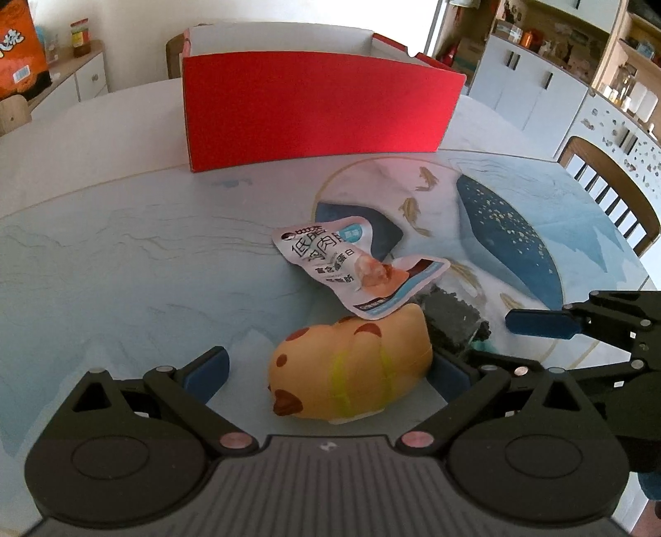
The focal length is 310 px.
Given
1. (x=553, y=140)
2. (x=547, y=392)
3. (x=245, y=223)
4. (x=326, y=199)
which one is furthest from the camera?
(x=553, y=140)

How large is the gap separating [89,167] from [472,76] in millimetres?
2834

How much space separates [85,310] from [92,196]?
0.128 meters

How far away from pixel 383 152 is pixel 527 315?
225mm

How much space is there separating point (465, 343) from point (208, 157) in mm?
243

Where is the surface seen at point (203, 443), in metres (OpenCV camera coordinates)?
(-0.028, 0.038, 0.059)

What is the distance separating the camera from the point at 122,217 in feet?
0.680

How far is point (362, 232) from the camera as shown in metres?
0.215

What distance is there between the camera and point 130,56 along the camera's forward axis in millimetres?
711

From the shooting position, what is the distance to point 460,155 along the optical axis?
35.6 cm

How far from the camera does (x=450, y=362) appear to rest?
0.363 feet

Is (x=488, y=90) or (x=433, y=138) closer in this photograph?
(x=433, y=138)

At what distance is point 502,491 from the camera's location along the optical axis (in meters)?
0.039

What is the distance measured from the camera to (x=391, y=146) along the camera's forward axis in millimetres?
312

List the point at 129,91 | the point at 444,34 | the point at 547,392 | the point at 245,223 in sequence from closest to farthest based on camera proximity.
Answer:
the point at 547,392, the point at 245,223, the point at 129,91, the point at 444,34

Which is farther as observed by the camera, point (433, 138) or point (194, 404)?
point (433, 138)

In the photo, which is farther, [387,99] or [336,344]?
[387,99]

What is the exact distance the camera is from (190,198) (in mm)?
229

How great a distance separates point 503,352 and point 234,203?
0.230 metres

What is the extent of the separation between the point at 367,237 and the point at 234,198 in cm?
11.0

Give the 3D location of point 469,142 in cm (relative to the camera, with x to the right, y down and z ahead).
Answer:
(21.2, -19.7, 39.4)

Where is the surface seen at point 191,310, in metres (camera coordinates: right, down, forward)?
(-0.081, 0.021, 0.171)

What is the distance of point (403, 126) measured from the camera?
291 millimetres
